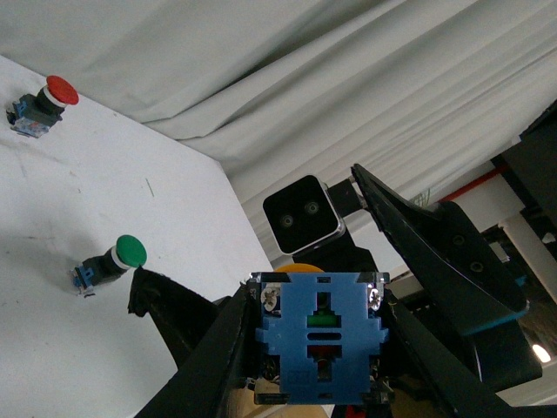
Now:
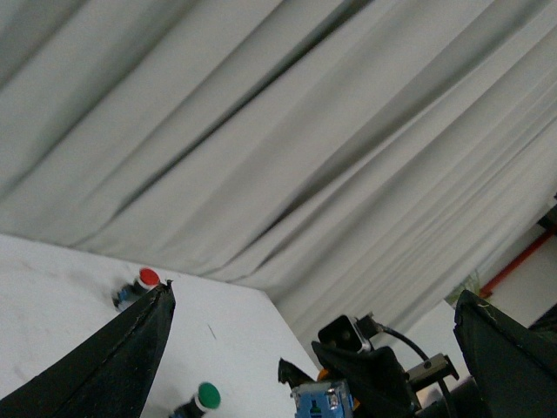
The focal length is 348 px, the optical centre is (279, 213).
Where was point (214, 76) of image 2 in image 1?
out of view
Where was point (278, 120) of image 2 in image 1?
out of view
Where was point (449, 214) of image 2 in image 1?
[431, 120]
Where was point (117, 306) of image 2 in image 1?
[13, 123]
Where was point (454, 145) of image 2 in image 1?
[471, 31]
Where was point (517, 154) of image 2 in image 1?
[520, 69]
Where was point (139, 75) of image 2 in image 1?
out of view
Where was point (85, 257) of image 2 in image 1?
out of view
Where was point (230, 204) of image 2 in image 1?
[191, 24]
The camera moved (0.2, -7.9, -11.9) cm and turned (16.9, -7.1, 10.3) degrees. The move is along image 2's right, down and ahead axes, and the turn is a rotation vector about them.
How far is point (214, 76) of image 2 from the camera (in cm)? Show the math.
Same point in image 1: out of view, so can't triangulate
Depth by eye ≈ 46.3 cm
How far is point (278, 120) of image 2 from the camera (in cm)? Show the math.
Same point in image 1: out of view, so can't triangulate
Depth by eye ≈ 59.8 cm
